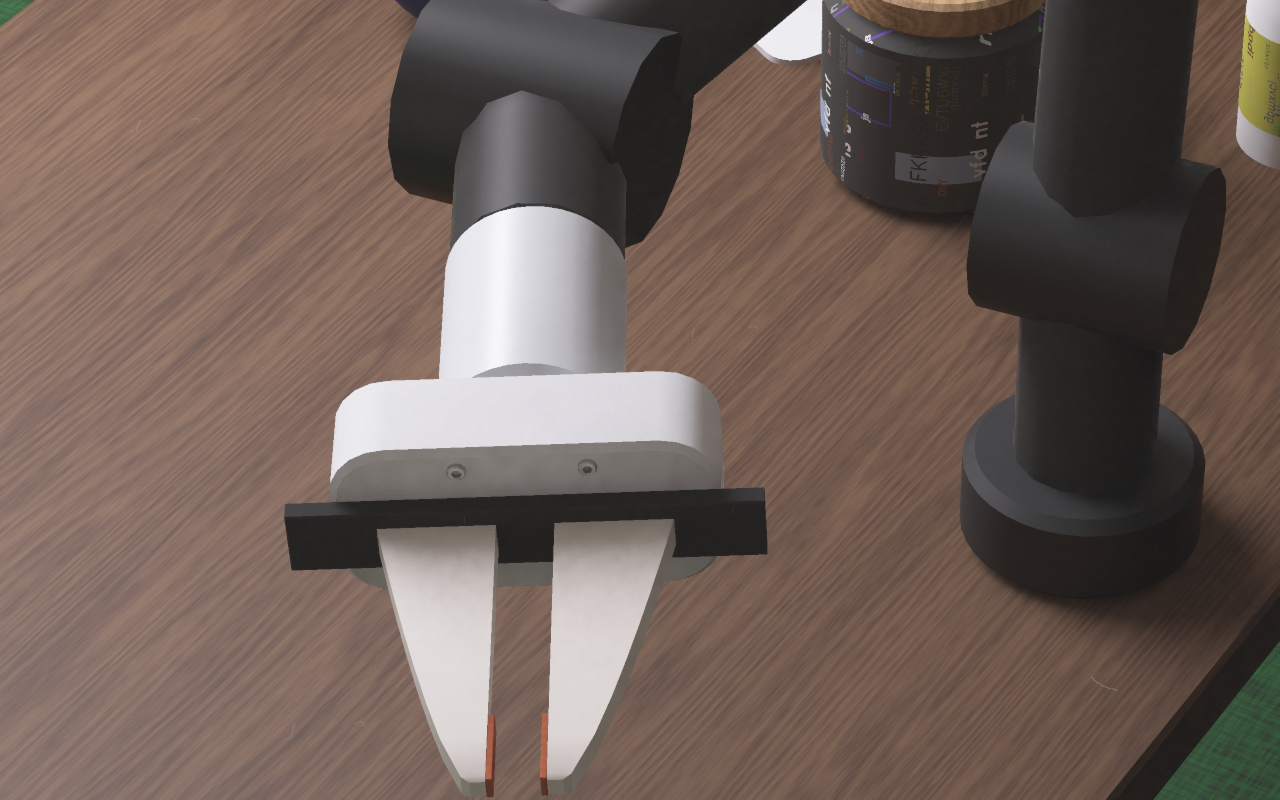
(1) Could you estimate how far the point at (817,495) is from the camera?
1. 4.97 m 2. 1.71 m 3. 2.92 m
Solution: 2.
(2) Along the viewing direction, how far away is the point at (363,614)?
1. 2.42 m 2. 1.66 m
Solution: 2.
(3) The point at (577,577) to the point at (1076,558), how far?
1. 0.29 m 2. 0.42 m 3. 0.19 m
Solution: 2.
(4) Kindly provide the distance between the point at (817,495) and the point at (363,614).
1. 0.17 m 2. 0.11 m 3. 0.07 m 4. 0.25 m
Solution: 1.
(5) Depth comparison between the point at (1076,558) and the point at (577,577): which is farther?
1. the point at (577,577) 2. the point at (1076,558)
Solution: 2.
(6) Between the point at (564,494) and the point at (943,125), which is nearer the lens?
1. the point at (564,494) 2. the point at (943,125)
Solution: 1.
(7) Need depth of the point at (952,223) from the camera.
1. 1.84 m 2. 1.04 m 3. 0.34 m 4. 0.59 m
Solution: 1.
